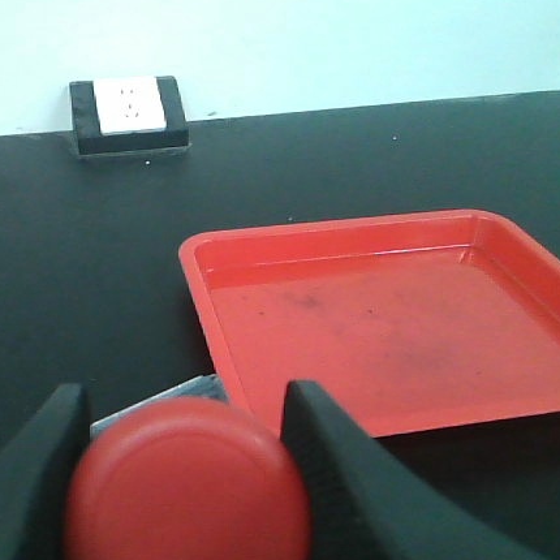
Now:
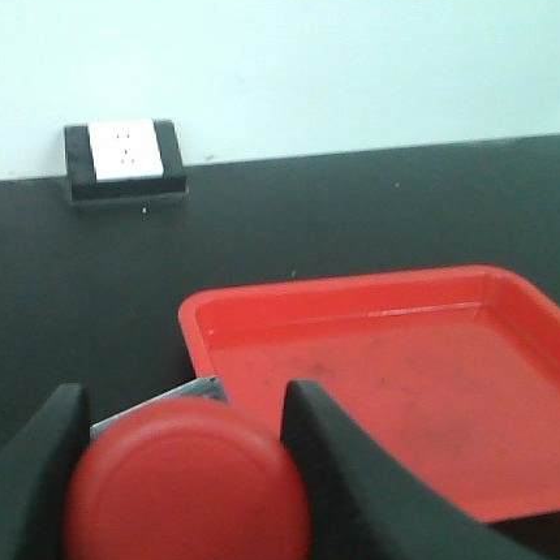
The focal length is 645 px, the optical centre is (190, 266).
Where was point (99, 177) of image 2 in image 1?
[104, 131]
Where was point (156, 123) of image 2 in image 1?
[159, 79]
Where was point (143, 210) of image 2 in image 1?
[147, 162]
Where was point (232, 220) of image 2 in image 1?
[232, 171]
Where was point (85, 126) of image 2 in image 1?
[90, 83]
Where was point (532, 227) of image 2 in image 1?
[524, 175]
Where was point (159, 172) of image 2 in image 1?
[162, 126]
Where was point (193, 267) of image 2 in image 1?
[194, 214]
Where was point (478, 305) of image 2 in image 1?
[466, 245]
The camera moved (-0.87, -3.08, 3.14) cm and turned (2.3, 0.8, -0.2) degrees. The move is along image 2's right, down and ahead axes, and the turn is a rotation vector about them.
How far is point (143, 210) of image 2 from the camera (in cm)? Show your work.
Match in image 1: (147, 162)
Lens distortion: small
With the camera's turn undone = (147, 162) rotated by (-2.3, -0.8, 0.2) degrees = (139, 188)
Shift in y = 188 - 210 = -22 px
Pixels from centre = 188 - 266 = -78 px
Depth = (focal length * move down - pixels from centre * move ahead) / shift = (645 * (-3.08) - (-78) * 3.14) / (-22) = (-1986.6 - (-244.92)) / (-22) = -1741.68 / (-22) = 79.2 cm
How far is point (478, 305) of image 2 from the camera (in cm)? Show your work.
Match in image 1: (466, 245)
Lens distortion: small
With the camera's turn undone = (466, 245) rotated by (-2.3, -0.8, 0.2) degrees = (455, 272)
Shift in y = 272 - 305 = -33 px
Pixels from centre = 272 - 266 = 6 px
Depth = (focal length * move down - pixels from centre * move ahead) / shift = (645 * (-3.08) - 6 * 3.14) / (-33) = (-1986.6 - 18.84) / (-33) = -2005.44 / (-33) = 60.8 cm
